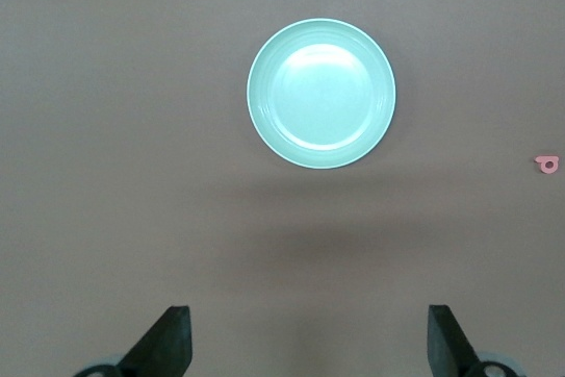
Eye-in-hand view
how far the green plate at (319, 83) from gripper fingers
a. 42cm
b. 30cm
a. 42cm
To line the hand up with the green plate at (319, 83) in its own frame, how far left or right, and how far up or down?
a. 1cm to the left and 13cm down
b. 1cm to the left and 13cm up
b. 1cm to the left and 13cm up
